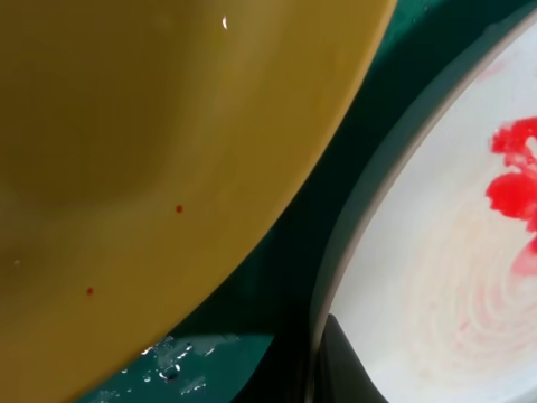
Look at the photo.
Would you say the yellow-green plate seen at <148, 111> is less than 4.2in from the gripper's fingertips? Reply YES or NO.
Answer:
YES
